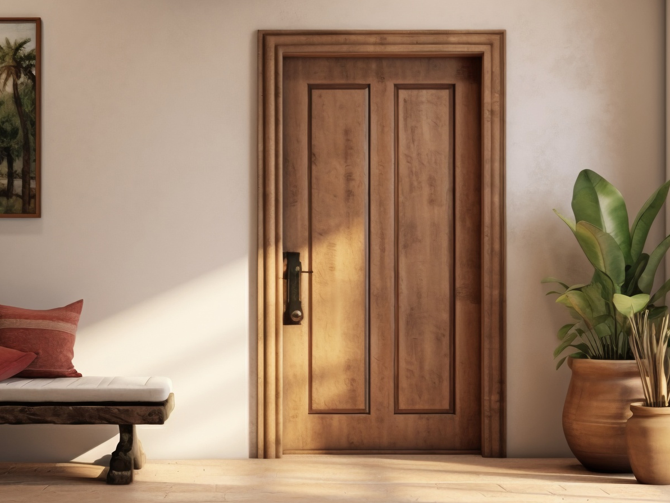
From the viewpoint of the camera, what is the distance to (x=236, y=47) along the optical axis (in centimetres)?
459

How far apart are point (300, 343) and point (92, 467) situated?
128 cm

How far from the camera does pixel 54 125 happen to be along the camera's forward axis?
4.56 m

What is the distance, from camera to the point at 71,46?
179 inches

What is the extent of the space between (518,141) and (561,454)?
5.66 feet

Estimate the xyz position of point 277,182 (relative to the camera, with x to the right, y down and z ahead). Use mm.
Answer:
(-312, -373, 4593)

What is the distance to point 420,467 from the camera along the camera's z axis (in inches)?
174

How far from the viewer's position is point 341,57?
4706mm

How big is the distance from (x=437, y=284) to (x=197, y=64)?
180 cm

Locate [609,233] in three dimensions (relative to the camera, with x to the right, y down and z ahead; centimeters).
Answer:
(136, -9, 424)

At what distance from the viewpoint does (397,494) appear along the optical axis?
388cm

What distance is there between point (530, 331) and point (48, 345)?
8.39 ft

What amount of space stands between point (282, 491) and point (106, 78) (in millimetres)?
2367

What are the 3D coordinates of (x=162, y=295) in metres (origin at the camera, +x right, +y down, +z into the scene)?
(-0.94, 0.24, 4.59)

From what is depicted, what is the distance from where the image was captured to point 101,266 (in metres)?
4.58

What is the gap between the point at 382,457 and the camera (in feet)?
15.3

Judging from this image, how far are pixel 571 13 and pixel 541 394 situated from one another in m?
2.10

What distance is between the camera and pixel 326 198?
15.6ft
